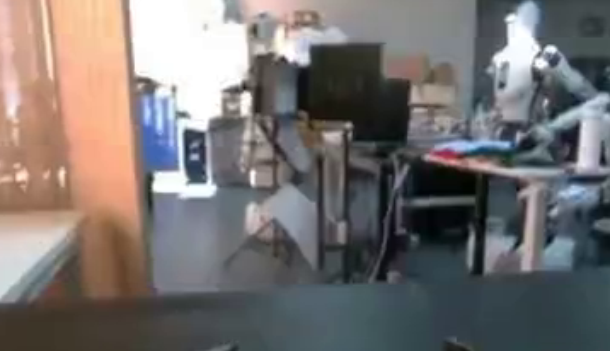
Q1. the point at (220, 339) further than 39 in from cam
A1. no

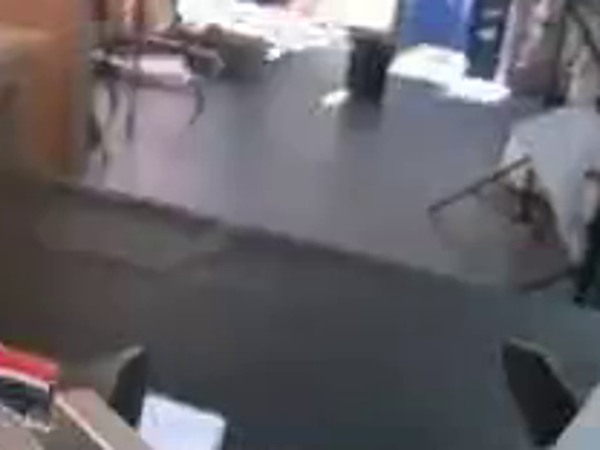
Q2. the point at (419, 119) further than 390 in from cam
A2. no

